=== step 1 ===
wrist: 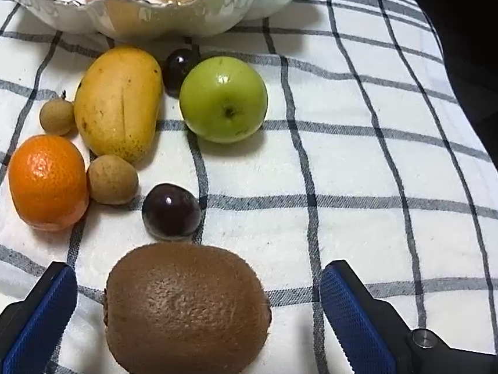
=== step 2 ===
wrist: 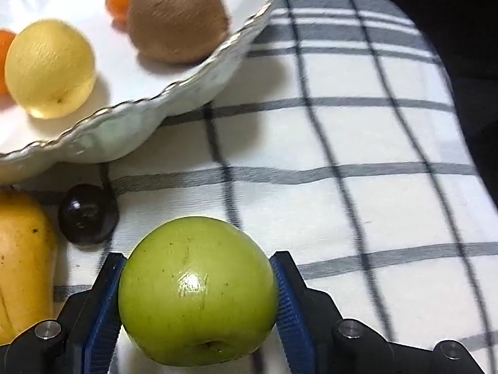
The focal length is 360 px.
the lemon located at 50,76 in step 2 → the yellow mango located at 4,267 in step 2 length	9.8cm
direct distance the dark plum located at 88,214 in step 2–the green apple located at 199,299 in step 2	8.8cm
